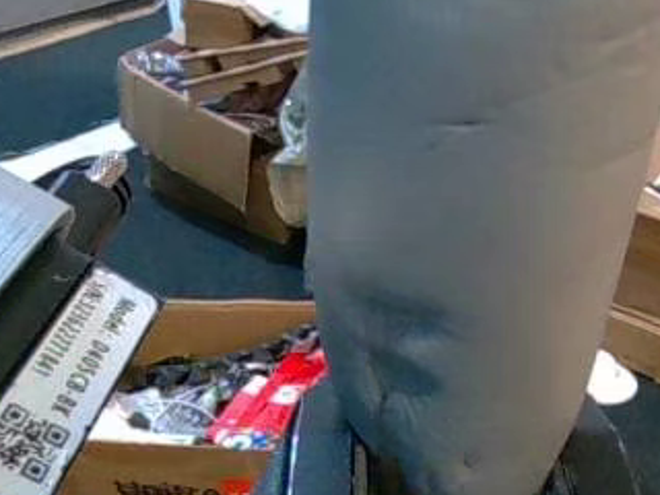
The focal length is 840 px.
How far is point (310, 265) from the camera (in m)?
0.07
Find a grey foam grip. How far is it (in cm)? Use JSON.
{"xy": [496, 44], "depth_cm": 5.4}
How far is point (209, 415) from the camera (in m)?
1.22
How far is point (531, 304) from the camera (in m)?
0.06
